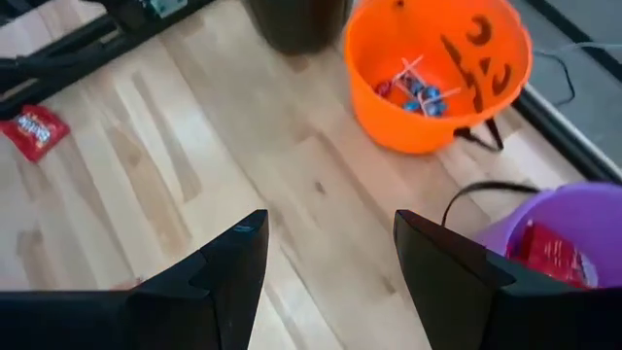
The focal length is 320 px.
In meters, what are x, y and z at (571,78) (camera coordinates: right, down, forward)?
(1.110, -0.399, 1.324)

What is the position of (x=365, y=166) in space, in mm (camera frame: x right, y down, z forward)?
(74, -8, 417)

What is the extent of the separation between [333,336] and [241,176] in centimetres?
22.8

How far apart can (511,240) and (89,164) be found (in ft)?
1.827

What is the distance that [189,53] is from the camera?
1.624 feet

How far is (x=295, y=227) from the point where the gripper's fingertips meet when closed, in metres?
0.297

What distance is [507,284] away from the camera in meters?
0.060

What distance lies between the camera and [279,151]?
17.06 inches

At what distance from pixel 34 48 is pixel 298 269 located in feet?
1.869

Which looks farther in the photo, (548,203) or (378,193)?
(378,193)

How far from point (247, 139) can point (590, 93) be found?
153.9 centimetres

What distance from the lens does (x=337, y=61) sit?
1.535ft

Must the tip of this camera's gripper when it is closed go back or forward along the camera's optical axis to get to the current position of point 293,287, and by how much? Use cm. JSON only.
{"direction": "forward", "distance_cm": 27.0}

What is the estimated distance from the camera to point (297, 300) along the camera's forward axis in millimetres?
374

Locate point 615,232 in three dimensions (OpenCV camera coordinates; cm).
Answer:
(27.9, 5.5, 28.6)

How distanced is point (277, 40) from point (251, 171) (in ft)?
0.614

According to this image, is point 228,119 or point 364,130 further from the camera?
point 228,119

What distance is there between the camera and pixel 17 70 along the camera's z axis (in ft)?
1.431

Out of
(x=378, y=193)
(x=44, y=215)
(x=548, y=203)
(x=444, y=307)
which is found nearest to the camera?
(x=444, y=307)

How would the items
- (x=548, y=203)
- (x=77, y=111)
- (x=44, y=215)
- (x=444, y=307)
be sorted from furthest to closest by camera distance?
(x=77, y=111) → (x=44, y=215) → (x=548, y=203) → (x=444, y=307)

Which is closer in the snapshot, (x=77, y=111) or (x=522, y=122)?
(x=522, y=122)

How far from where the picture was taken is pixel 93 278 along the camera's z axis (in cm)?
40.2

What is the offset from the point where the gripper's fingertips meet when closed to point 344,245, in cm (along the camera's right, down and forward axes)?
(3.2, 7.1, 28.0)

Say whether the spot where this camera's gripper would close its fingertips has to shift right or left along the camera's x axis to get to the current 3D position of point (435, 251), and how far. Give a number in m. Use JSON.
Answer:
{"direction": "right", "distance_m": 0.022}

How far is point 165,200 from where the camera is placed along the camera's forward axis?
16.75 inches

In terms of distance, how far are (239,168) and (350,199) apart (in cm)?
15.5

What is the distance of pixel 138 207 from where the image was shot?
0.426 meters
